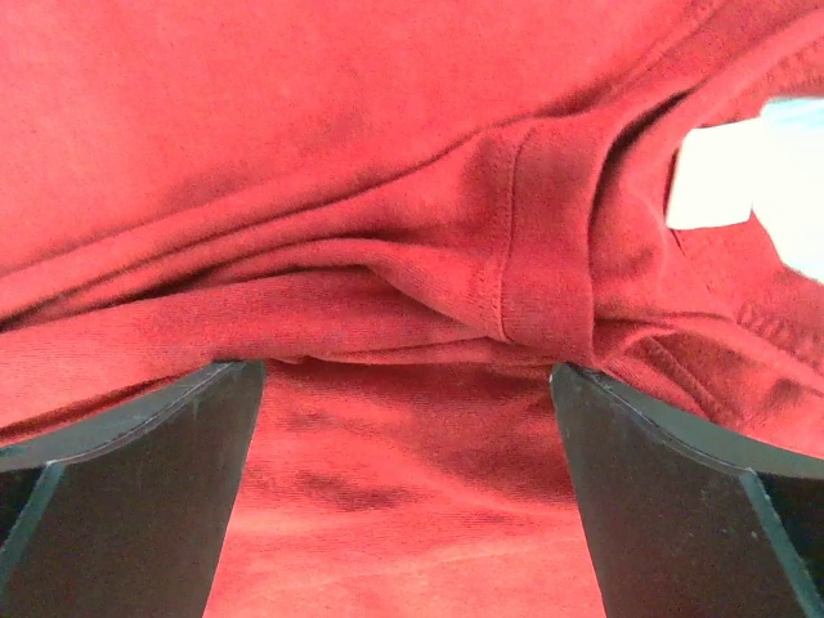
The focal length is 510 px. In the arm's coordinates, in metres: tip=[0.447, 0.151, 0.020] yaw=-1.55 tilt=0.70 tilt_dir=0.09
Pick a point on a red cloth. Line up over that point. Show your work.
Red cloth: at (399, 202)
Spot straight below the gripper: (404, 369)
Gap right in the picture: about -0.001 m
Gap up in the picture: about 0.048 m
Picture right, in the arm's axes = (cos(yaw), sin(yaw)) = (cos(-1.55), sin(-1.55)) = (0.021, -1.000)
Picture up, in the arm's axes = (-sin(yaw), cos(yaw)) = (1.000, 0.021)
Move = gap right * picture right + gap up * picture up = -0.001 * (0.021, -1.000) + 0.048 * (1.000, 0.021) = (0.048, 0.002) m
New position = tip + move = (0.447, 0.151) + (0.048, 0.002) = (0.495, 0.153) m
Distance to move = sqrt(0.048^2 + 0.002^2) = 0.048 m
Lined up before the move (within 0.02 m)? 0.048 >= 0.02, so no
